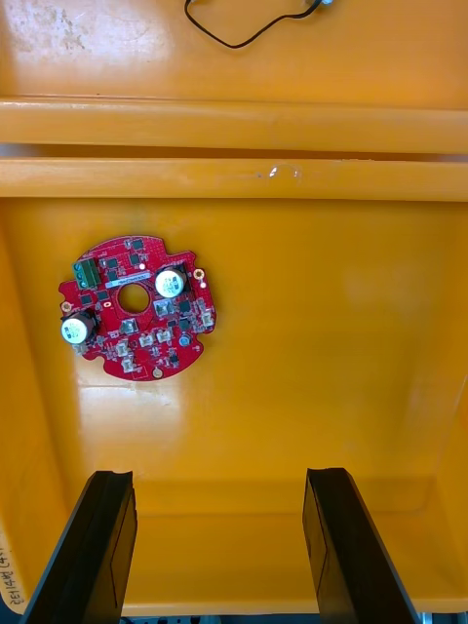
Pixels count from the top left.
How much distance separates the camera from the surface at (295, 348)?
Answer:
roughly 25.6 cm
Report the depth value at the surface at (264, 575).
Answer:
roughly 28.5 cm
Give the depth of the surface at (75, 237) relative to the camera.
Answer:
roughly 22.4 cm
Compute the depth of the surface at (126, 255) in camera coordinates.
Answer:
roughly 22.3 cm
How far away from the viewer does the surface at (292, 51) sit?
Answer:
roughly 18.7 cm
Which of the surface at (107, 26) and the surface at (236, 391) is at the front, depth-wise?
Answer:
the surface at (107, 26)
